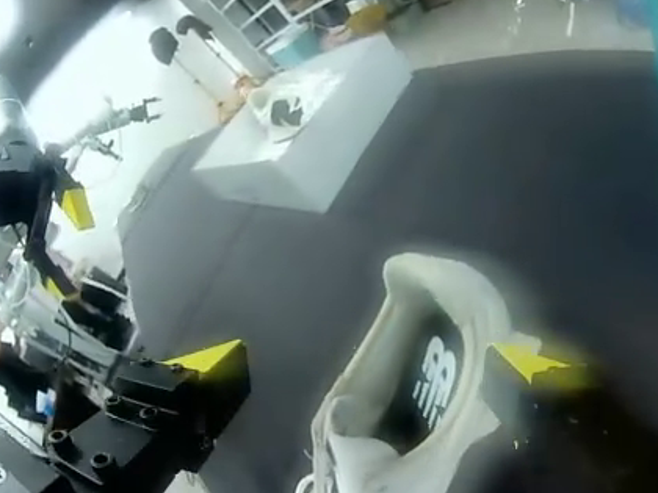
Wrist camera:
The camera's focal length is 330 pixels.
A string stretched from the shoe at pixel (397, 429) to the surface at (248, 210) would measure 48.4 cm.
Weighing the surface at (248, 210) against the surface at (560, 24) for camera distance, the nearer is the surface at (248, 210).
The distance of the surface at (560, 24) from the surface at (240, 46) is about 423.5 cm.
The camera sees the shoe at pixel (397, 429) at a depth of 18.2 cm.
In terms of distance to the camera, between the surface at (193, 41) and the surface at (445, 287) the larger belongs to the surface at (193, 41).
The direct distance between the surface at (445, 287) and the surface at (357, 99) works out to 35.5 cm.
